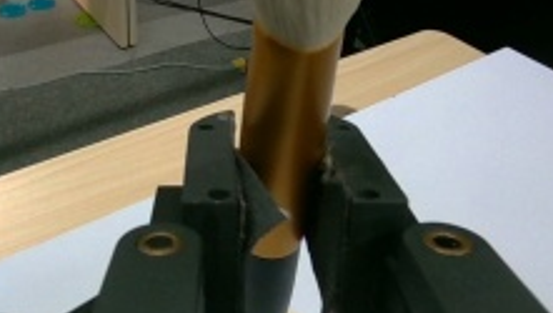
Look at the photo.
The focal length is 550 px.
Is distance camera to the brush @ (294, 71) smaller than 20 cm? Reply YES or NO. YES
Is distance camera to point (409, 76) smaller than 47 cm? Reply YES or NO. NO
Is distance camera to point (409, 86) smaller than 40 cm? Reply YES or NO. NO
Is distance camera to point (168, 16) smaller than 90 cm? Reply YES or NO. NO
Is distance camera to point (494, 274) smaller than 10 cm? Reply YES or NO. YES
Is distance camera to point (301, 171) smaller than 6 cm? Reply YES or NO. NO
